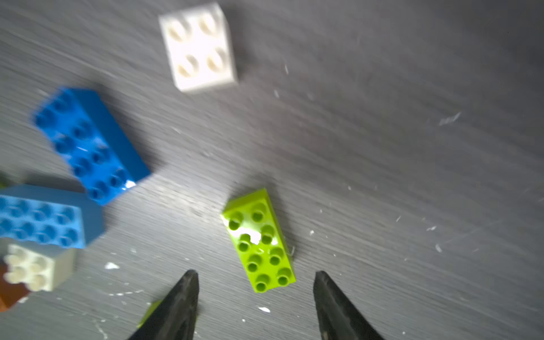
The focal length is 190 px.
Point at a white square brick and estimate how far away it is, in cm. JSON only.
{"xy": [195, 30], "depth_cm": 9.7}
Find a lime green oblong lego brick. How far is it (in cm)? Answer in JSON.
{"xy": [250, 220], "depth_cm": 12.2}
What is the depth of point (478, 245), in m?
0.14
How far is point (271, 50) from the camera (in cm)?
11.4
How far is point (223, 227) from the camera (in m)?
0.15
